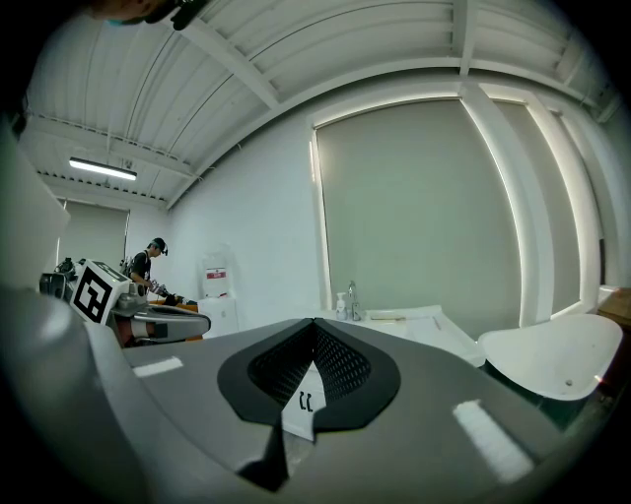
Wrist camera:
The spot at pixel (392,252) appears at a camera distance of 38.0 inches.
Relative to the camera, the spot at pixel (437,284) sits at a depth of 32.3 inches.
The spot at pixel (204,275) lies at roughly 49.6 inches from the camera.
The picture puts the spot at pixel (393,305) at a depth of 36.5 inches.
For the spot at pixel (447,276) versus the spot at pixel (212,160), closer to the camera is the spot at pixel (447,276).
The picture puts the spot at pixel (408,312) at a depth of 29.9 inches.
